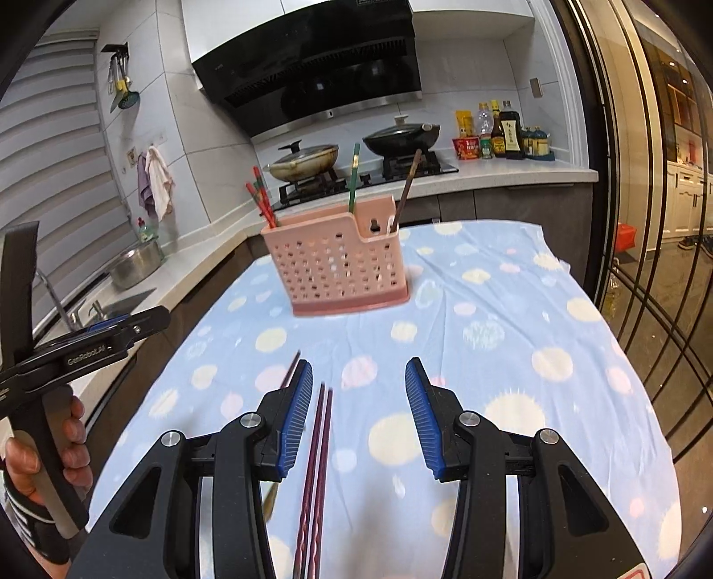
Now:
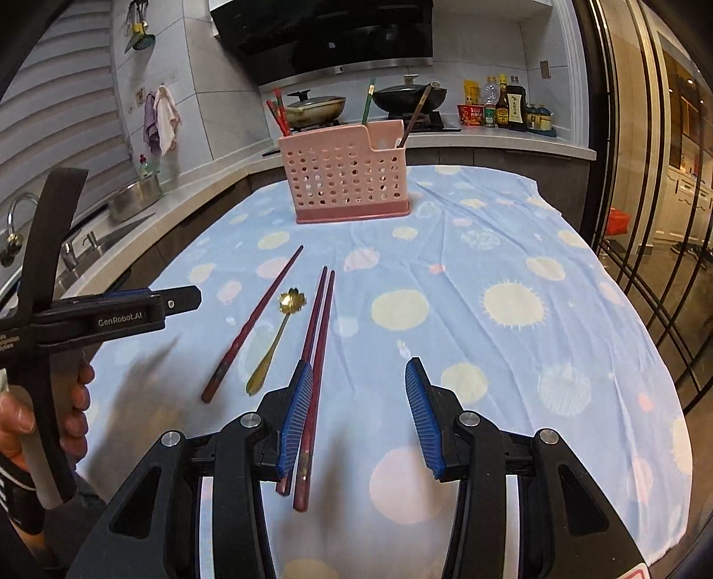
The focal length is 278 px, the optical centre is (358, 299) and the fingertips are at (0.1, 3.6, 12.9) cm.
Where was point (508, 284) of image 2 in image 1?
[510, 396]
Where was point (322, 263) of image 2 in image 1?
[319, 377]
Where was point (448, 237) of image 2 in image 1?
[449, 333]
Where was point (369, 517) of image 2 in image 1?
out of view
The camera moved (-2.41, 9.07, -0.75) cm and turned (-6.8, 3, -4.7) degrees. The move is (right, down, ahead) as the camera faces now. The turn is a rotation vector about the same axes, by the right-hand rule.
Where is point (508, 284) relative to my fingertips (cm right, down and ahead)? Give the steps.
Match in image 1: (510, 396)
Lens distortion: too large to triangulate
Depth by eye ≈ 24.9 cm
Right of the camera ≈ 15.0 cm
Down from the camera ≈ -1.5 cm
From the fingertips = (right, down, depth) - fingertips = (15.0, -1.5, 24.9) - (0.1, 3.6, 12.9) = (14.9, -5.1, 12.0) cm
Between the fingers? no
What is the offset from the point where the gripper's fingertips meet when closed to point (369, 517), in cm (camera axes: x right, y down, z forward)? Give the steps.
Match in image 1: out of view, so can't triangulate
Depth by eye ≈ 11.8 cm
Right of the camera ≈ 0.6 cm
Down from the camera ≈ 12.0 cm
From the fingertips = (right, down, depth) - fingertips = (0.6, 12.0, 11.8) - (0.1, 3.6, 12.9) = (0.5, 8.4, -1.1) cm
Between the fingers? no
